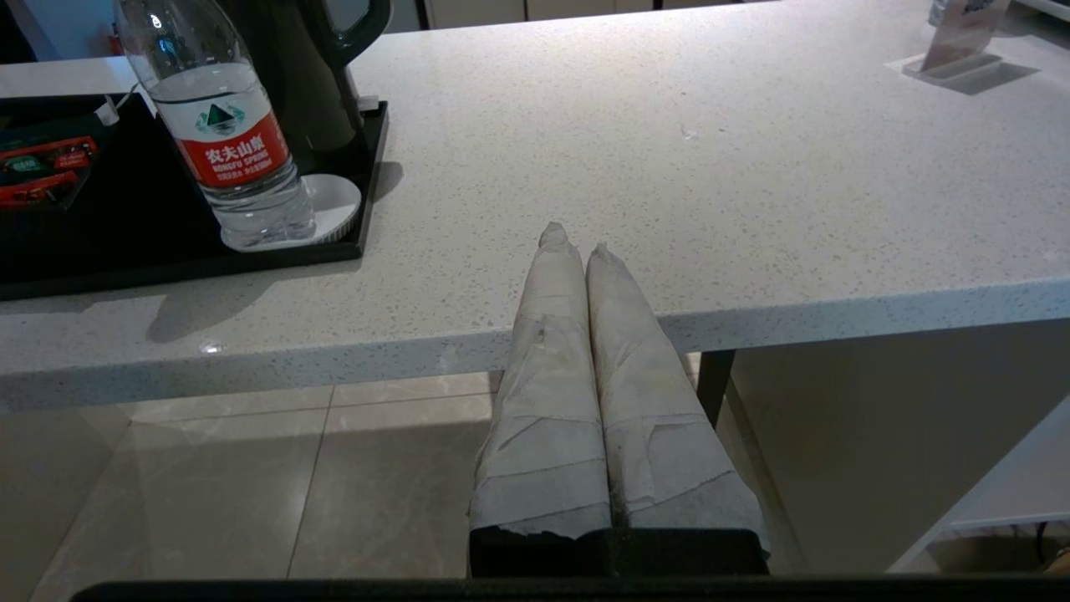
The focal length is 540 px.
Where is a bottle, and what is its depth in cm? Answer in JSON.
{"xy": [184, 47], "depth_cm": 28.4}
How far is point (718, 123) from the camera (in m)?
0.44
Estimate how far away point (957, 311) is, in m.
0.31
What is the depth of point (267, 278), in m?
0.35
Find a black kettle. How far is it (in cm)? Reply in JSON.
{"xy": [303, 48], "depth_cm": 39.3}
